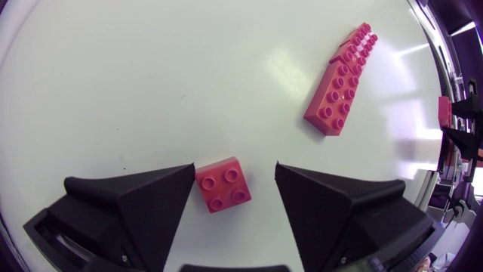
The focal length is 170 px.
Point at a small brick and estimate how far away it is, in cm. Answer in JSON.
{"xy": [223, 183], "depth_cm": 11.1}
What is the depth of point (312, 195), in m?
0.069
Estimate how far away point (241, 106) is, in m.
0.134
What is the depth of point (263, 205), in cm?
13.2
